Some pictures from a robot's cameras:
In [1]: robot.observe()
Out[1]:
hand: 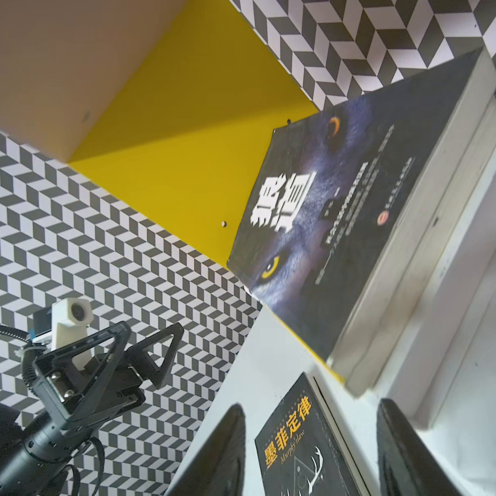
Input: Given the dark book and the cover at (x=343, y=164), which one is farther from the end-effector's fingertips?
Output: the cover
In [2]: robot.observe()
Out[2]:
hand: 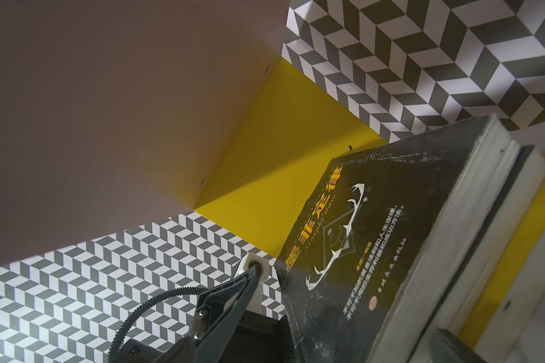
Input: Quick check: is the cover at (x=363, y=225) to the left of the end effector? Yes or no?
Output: no
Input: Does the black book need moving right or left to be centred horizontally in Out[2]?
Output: left
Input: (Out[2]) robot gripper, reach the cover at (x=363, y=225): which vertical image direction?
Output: up
